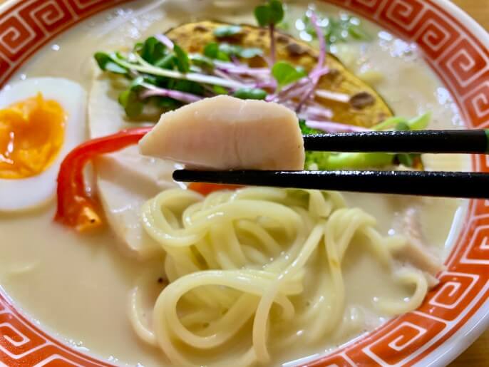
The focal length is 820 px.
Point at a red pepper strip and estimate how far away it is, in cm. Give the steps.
Position in the image: (75, 181)
Edges: (62, 223), (123, 130)
Size in pixels = √((123 − 62)² + (223 − 130)²) = 111 px
Actual size ≈ 4.1 cm
Distance = focal length × actual size ÷ size in pixels = 820 × 4.1 ÷ 111 = 30.3 cm
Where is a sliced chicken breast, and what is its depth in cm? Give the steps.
Position in the image: (124, 172)
Edges: (97, 68), (144, 259)
Size in pixels = √((144 − 97)² + (259 − 68)²) = 197 px
Actual size ≈ 7.4 cm
Distance = focal length × actual size ÷ size in pixels = 820 × 7.4 ÷ 197 = 30.8 cm
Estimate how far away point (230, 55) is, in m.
0.351
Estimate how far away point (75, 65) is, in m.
0.357
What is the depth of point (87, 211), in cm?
30.3
